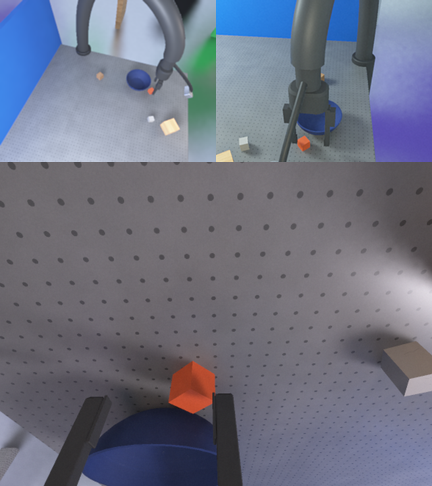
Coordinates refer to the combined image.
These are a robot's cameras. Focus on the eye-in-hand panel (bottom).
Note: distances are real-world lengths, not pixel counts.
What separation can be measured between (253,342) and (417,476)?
457 millimetres

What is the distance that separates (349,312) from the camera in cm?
12.3

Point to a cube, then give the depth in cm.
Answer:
(192, 387), 13.1 cm

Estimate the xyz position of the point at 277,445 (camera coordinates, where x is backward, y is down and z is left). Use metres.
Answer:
(-0.253, 0.148, -0.075)

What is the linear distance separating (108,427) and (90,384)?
7.5 cm

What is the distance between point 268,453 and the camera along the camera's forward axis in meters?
0.268

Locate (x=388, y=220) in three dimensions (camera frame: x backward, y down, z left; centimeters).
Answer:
(-9.1, -4.5, -7.6)

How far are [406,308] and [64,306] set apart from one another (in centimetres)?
19.7

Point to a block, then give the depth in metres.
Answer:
(413, 369), 0.130 metres

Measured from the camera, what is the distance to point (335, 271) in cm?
10.5

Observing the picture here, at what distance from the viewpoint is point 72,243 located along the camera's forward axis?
0.093 m

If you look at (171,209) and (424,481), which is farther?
(424,481)

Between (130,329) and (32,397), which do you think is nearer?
(130,329)

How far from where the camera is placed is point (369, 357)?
150 millimetres

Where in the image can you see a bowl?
(156, 460)

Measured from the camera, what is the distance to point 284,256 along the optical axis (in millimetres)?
100

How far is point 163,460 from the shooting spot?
0.731 feet

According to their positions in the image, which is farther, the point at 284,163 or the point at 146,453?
the point at 146,453

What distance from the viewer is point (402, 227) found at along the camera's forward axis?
0.304 ft

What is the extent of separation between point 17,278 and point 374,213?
0.559 ft
